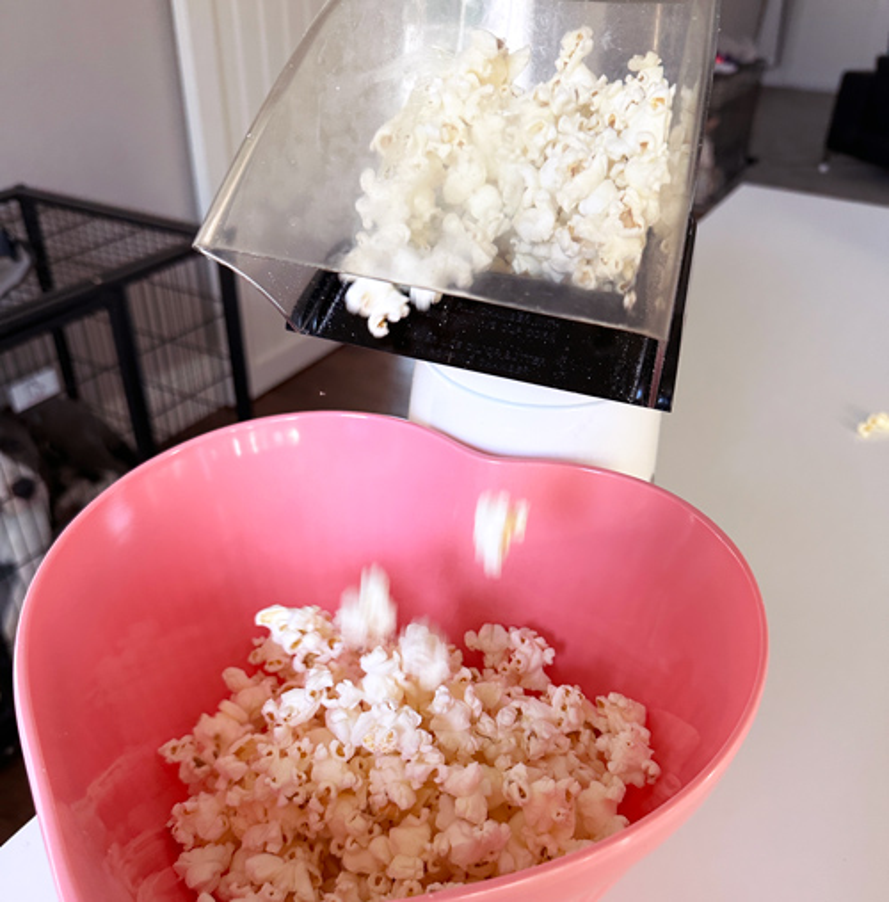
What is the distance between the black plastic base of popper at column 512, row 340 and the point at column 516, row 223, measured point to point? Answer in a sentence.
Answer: Measured point to point, the black plastic base of popper at column 512, row 340 and the point at column 516, row 223 are 3.3 centimeters apart.
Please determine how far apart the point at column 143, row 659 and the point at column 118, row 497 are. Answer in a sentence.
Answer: Taking depth into account, the point at column 143, row 659 and the point at column 118, row 497 are 4.4 centimeters apart.
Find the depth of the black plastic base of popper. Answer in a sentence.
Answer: Relative to the camera, the black plastic base of popper sits at a depth of 35.9 centimeters.
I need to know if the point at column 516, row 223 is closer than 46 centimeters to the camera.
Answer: Yep
